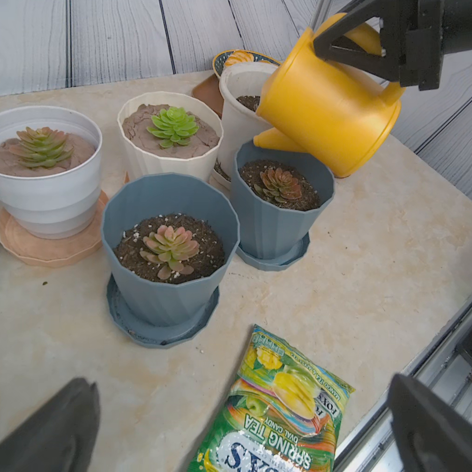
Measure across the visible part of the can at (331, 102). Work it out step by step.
True size ~ 11.8 cm
Endpoints: (281, 64), (383, 142)
Size in pixels = sqrt((383 - 281)**2 + (142 - 64)**2) = 128 px
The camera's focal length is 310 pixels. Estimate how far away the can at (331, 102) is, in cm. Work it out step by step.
Depth = focal length * true size / size in pixels = 310 * 11.8 / 128 = 28.6 cm
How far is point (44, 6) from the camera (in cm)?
53.2
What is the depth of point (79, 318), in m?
0.358
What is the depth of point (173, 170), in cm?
38.4
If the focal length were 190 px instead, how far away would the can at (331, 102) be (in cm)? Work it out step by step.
Depth = focal length * true size / size in pixels = 190 * 11.8 / 128 = 17.5 cm
